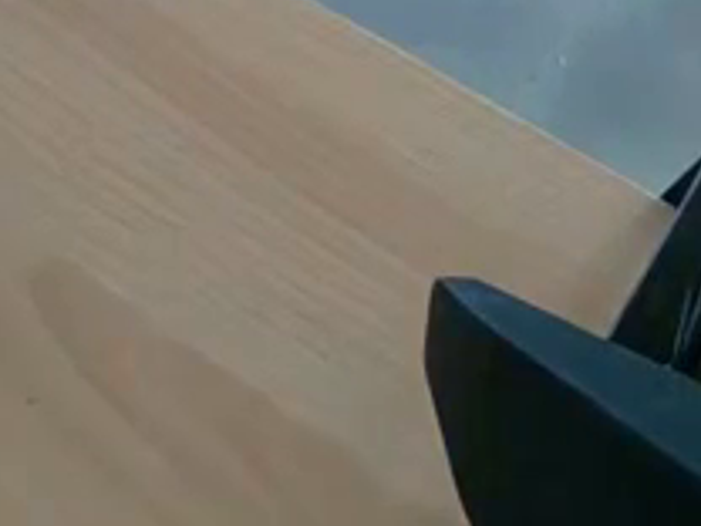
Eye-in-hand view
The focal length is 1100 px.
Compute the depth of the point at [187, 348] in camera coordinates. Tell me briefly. Maybe 30.6 cm.
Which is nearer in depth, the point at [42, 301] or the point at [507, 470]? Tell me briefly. Going with the point at [507, 470].
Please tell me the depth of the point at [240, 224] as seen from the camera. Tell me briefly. 32.2 cm, roughly.
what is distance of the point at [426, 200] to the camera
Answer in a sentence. It's about 33.4 cm away.
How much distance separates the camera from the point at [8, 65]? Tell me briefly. 32.7 cm.
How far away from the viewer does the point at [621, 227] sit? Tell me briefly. Depth: 33.9 cm.
